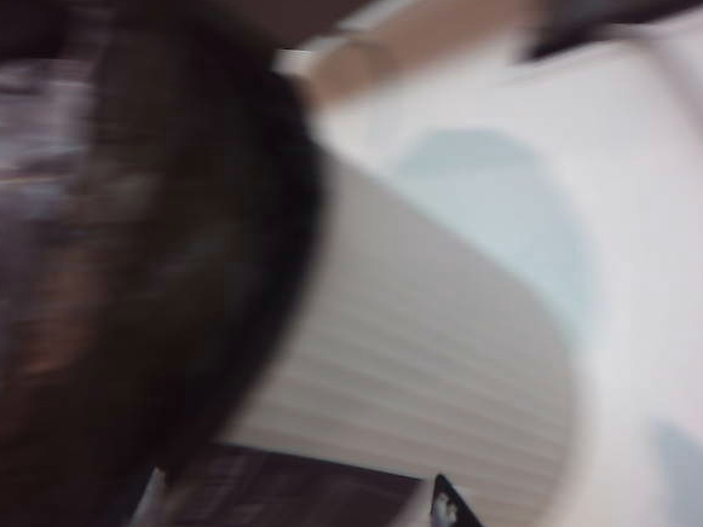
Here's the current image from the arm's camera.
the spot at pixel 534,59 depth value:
42.9 centimetres.
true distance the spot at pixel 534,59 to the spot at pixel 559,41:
2.2 centimetres.
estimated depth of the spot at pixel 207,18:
17.7 centimetres.
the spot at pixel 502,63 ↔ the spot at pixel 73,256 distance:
41.1 centimetres.
